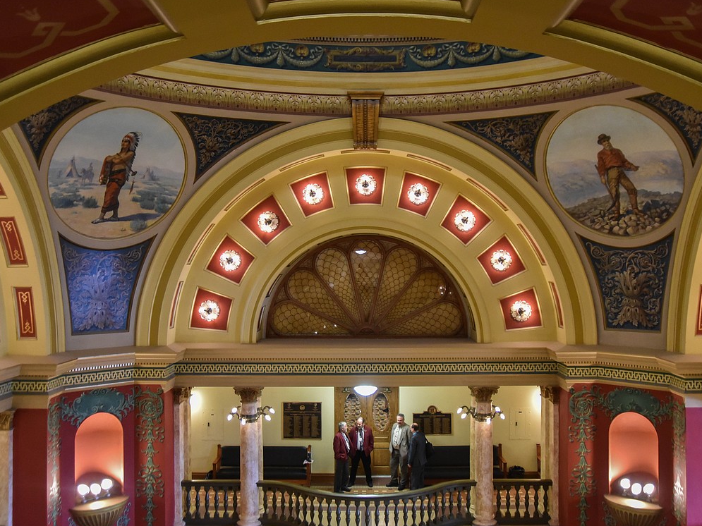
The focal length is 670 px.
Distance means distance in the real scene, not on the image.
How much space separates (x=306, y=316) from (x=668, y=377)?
7.79 metres

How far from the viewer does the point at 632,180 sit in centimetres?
1141

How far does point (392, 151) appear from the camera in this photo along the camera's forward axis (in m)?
13.1

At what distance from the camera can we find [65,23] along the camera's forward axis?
3974 millimetres

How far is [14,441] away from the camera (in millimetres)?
11514

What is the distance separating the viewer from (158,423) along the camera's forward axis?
1314cm

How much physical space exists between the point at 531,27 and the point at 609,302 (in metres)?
9.81

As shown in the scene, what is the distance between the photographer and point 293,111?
12312 mm

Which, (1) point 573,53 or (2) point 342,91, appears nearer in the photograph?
(1) point 573,53

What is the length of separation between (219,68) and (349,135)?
8.92 ft

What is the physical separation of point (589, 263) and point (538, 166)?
2161 mm

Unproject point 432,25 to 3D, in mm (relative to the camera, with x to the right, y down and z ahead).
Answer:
(533, -1546, 4330)

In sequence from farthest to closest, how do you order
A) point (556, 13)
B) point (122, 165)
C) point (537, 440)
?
1. point (537, 440)
2. point (122, 165)
3. point (556, 13)

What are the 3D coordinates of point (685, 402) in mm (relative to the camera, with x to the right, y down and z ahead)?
(5682, 2368, 11203)

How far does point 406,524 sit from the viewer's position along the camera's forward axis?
44.9ft

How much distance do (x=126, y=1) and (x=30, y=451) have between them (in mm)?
9933

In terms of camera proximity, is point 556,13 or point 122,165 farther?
point 122,165

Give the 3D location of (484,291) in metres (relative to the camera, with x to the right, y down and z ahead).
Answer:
(2.90, 0.62, 14.43)

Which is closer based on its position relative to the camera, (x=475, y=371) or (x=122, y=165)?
(x=122, y=165)

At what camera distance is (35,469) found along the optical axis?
37.7 ft

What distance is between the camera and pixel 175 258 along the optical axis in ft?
43.4

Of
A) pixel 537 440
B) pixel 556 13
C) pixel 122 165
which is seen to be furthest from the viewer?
pixel 537 440

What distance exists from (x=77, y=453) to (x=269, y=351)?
162 inches
